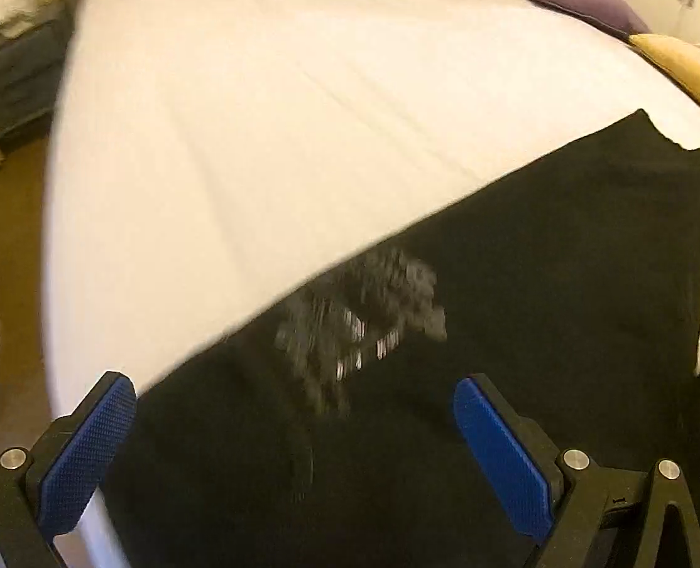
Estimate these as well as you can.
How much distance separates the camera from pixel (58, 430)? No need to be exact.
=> That's 7 centimetres.
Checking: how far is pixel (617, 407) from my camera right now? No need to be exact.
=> The camera is 20 centimetres from pixel (617, 407).
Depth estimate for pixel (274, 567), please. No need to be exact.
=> 15 centimetres, roughly.
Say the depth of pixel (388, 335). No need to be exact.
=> Approximately 22 centimetres.
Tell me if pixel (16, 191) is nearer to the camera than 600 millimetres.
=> Nope
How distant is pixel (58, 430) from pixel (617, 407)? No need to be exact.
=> I'd say 28 centimetres.
